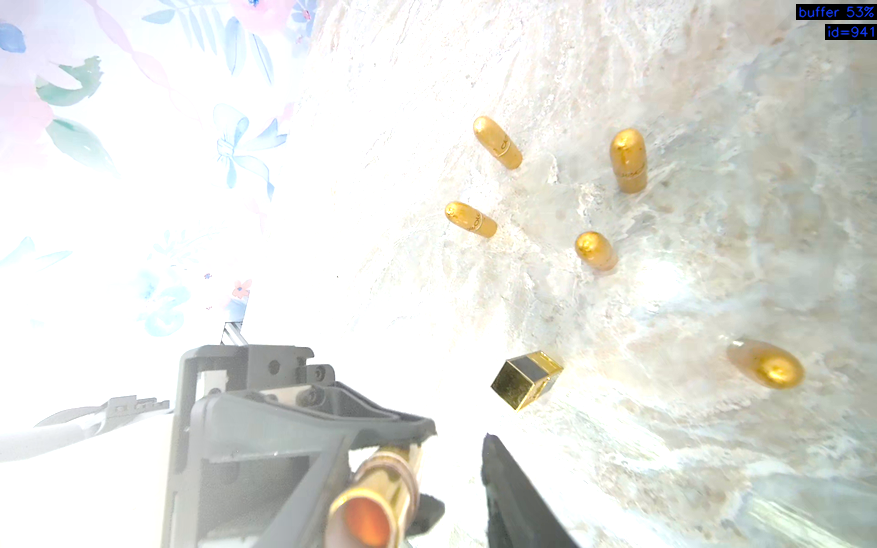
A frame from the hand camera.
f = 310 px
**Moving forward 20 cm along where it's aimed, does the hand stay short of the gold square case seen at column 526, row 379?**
Nope

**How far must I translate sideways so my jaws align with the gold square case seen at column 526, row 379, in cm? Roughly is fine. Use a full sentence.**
I need to move sideways to line up with the gold square case seen at column 526, row 379, and the move is 7 cm to the right.

